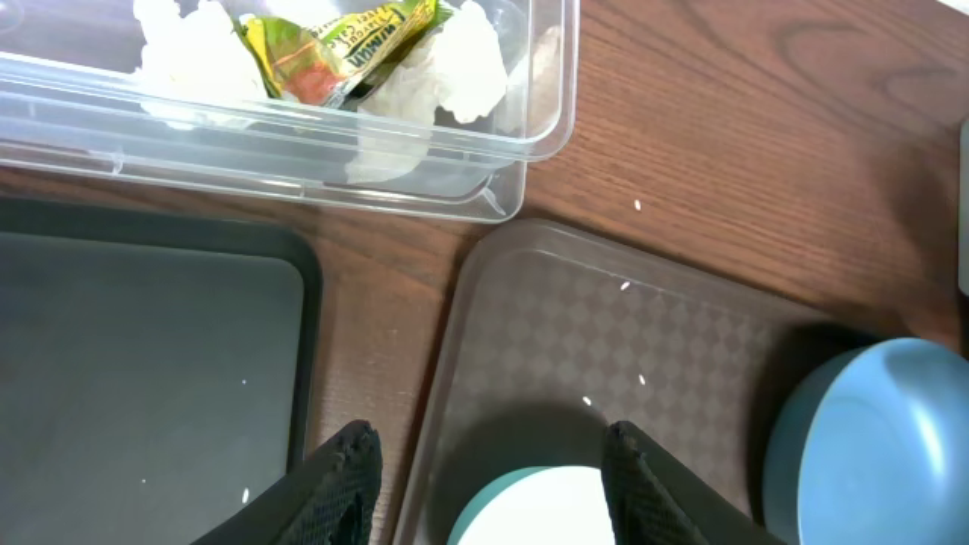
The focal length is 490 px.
Query: Relative to the brown tray at [674, 350], which way is the bowl at [866, 462] in the photo: right or left?
Result: right
Query: Down or up: in the picture, where is the bowl at [866, 462] compared with the brown tray at [674, 350]?
Result: down
Query: If we drive the gripper forward 30cm, do the fingertips go past the point where they'd be even with the brown tray at [674, 350]? Return a boolean.
Result: true
